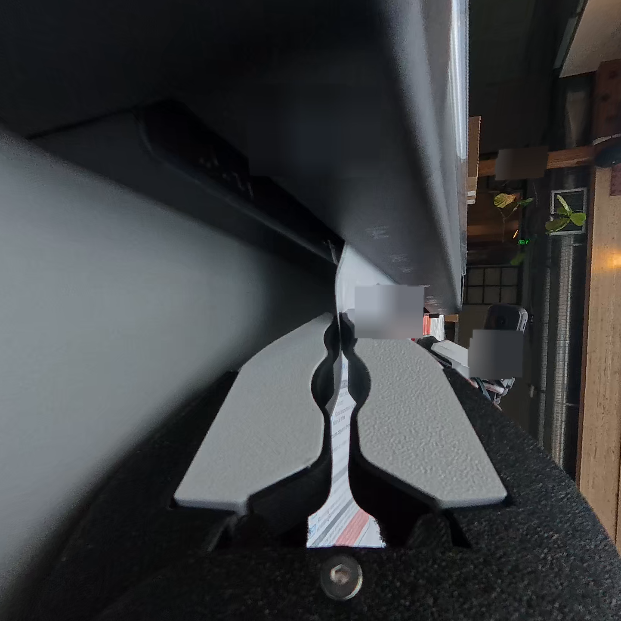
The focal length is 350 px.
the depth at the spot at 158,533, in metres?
0.058

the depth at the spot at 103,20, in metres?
0.043

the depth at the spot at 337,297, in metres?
0.119

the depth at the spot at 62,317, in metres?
0.071

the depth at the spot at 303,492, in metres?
0.067

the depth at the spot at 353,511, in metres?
0.225

